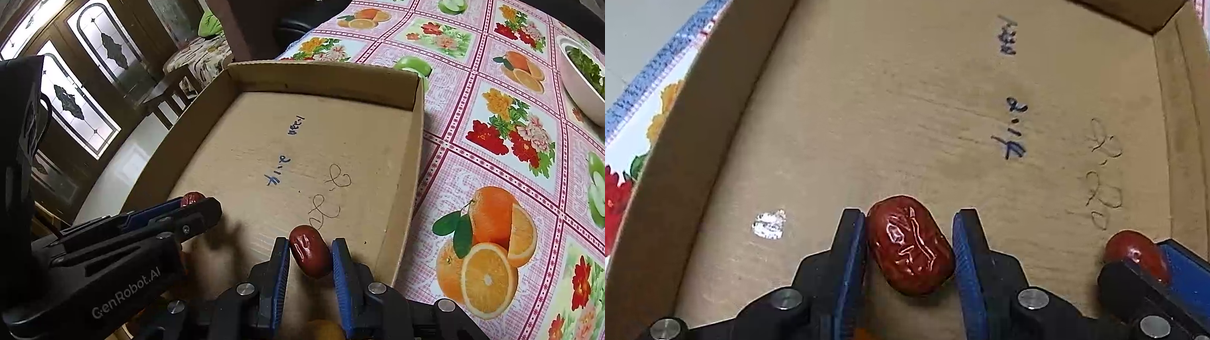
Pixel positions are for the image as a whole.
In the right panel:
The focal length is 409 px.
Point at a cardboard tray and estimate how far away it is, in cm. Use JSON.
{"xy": [994, 52], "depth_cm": 17.8}
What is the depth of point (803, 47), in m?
0.165
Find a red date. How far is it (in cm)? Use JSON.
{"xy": [909, 255], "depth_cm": 11.0}
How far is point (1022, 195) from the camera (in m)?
0.149
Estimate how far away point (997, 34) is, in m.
0.183
